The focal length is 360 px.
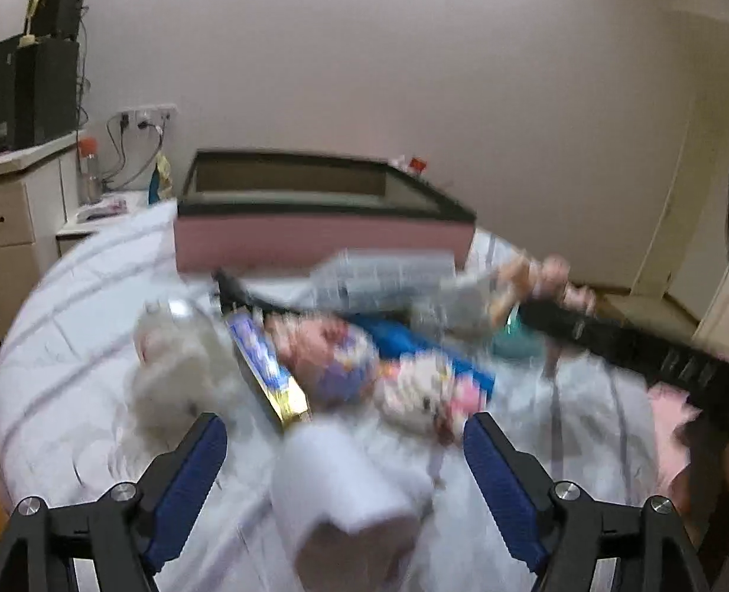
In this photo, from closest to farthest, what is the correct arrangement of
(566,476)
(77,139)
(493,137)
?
1. (566,476)
2. (77,139)
3. (493,137)

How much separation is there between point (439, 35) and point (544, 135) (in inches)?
30.92

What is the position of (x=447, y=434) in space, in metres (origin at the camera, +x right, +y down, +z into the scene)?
(0.043, 0.069, 0.172)

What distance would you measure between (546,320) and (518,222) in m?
1.94

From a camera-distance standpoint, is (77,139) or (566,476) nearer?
(566,476)

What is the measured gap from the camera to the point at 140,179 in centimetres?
116.0

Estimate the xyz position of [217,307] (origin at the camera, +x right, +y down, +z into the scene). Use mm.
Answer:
(-98, 7, 228)

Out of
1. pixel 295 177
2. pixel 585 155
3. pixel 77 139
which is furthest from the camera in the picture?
pixel 585 155

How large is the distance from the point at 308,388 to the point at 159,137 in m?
1.36

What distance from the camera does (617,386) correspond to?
0.760ft

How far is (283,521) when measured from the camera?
0.10 m

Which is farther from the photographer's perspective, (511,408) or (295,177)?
(295,177)

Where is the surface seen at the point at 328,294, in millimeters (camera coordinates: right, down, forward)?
(-23, -1, 229)

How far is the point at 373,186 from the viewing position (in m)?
0.52

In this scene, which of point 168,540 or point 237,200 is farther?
point 237,200

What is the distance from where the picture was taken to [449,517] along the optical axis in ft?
0.43

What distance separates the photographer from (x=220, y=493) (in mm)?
120

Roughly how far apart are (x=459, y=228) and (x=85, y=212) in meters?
1.21

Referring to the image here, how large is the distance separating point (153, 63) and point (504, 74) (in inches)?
58.87

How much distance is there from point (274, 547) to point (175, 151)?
1.43 meters

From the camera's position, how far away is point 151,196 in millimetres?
1069

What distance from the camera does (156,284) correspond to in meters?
0.24

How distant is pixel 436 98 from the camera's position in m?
1.39
